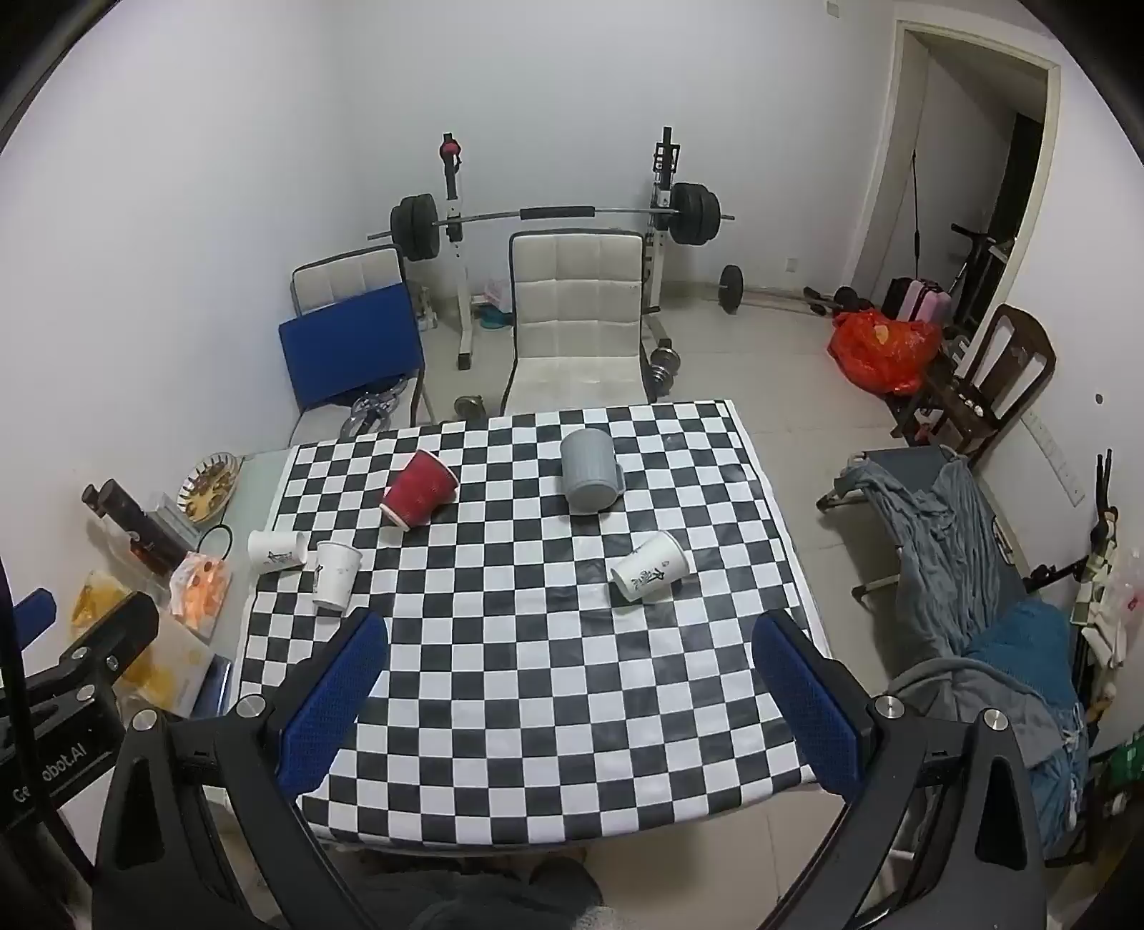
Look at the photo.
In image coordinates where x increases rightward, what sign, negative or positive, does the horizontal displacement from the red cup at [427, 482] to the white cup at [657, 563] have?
Positive

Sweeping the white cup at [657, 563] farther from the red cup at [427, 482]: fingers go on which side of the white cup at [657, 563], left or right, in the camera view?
Left

